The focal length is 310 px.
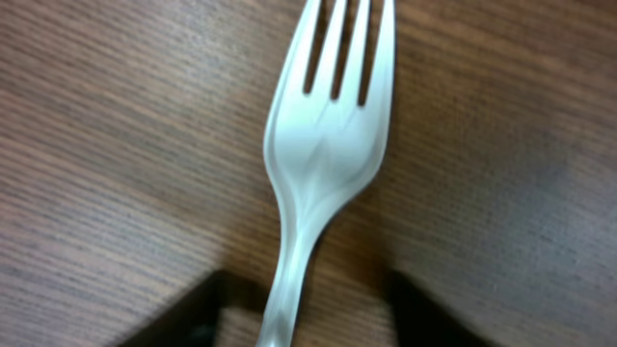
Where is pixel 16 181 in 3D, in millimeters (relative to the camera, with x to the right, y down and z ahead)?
(-87, 2, 92)

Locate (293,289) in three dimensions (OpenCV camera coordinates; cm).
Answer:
(-0.4, 3.3, 8.9)

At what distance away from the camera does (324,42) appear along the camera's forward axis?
8.0cm

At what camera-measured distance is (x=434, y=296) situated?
9.9cm

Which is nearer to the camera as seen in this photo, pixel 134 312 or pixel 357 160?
pixel 357 160

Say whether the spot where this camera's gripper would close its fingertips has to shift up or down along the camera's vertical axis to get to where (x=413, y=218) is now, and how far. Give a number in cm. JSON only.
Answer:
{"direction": "up", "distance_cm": 2.1}

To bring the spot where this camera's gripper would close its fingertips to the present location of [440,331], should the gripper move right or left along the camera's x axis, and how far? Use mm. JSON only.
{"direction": "right", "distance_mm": 27}

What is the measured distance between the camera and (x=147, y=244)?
9.6 cm

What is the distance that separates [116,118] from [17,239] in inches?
2.02

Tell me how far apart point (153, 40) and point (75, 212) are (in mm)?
57

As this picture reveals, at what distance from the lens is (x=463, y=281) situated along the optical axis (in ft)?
0.322

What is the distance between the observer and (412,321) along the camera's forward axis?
0.248ft

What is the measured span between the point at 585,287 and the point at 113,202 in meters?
0.150

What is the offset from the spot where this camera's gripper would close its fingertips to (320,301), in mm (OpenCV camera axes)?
(5, 7, 5)

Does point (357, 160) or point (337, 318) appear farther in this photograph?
point (337, 318)

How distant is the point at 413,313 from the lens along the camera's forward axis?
75 mm

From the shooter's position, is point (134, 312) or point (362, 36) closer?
point (362, 36)

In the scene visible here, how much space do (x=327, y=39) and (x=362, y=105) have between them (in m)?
0.019

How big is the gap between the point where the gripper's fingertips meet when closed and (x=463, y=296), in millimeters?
51

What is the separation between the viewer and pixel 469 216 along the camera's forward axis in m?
0.093

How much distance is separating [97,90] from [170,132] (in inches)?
0.89

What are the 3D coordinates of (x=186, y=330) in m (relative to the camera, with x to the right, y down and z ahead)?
(-0.027, 0.034, 0.069)

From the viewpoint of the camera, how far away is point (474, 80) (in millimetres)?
85

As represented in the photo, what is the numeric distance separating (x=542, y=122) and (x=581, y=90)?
0.013m

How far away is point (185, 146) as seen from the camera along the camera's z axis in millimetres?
90
